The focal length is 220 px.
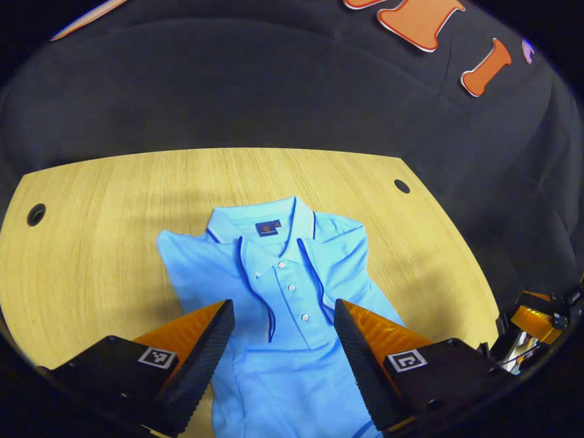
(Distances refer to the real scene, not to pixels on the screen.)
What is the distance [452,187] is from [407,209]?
0.318 m

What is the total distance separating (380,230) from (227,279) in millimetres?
296

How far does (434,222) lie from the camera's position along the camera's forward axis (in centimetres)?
47.5

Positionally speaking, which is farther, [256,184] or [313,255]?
[256,184]

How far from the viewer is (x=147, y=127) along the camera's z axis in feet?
0.963

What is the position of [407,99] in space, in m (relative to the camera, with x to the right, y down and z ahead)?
(0.252, -0.289, 0.347)

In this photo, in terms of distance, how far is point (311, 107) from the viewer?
0.361 m

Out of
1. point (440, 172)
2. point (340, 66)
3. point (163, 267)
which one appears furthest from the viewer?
point (440, 172)

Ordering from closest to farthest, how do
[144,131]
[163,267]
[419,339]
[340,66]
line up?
[419,339]
[163,267]
[340,66]
[144,131]

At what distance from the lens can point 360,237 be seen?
346mm

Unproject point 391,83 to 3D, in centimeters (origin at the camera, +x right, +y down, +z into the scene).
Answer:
(19.5, -29.3, 30.5)

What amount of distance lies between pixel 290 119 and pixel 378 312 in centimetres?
41.1

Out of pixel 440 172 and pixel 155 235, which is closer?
pixel 155 235

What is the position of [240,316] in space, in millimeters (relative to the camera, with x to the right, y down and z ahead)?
(-58, 126, 217)

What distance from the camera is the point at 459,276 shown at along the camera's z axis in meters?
0.372

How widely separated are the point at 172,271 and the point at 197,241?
0.054 meters

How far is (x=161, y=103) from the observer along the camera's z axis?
0.260m

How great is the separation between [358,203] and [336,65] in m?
0.305

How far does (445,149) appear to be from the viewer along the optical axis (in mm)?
513

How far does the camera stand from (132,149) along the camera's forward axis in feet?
1.074

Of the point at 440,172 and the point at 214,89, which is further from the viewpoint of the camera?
the point at 440,172

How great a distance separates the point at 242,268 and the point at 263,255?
0.035 m

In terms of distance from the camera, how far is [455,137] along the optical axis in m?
0.466
